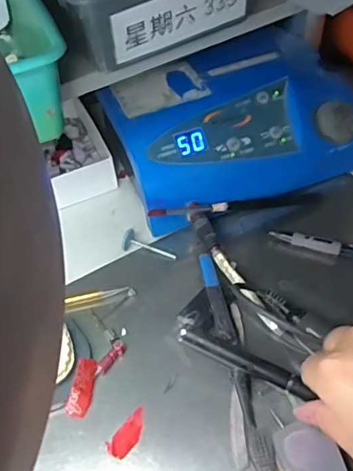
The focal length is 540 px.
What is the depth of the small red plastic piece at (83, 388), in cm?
37.9
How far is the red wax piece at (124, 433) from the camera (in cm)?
36.4
